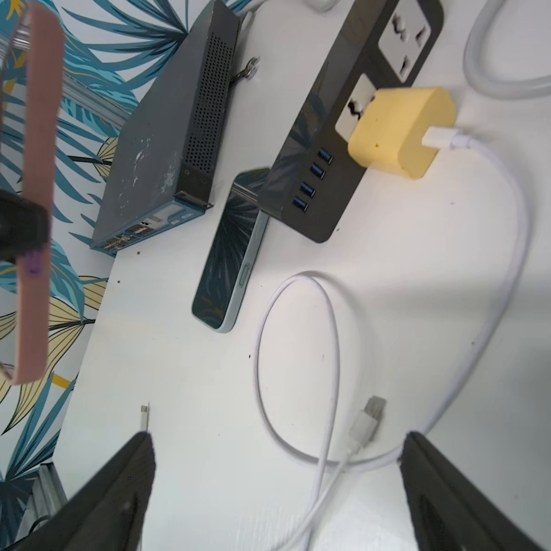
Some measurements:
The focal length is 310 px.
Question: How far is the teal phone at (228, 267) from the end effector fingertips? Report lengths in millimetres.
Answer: 204

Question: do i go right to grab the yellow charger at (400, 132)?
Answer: yes

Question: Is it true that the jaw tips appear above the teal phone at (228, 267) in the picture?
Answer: no

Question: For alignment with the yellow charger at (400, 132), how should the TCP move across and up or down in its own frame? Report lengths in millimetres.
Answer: right: 64, up: 76

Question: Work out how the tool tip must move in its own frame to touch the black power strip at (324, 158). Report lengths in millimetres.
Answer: right: 28, up: 61, forward: 137

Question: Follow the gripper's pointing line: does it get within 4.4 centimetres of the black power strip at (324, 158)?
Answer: no

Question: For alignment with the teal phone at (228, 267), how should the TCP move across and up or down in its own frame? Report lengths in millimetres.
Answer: left: 46, down: 37

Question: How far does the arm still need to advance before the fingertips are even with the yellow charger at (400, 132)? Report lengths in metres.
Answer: 0.114

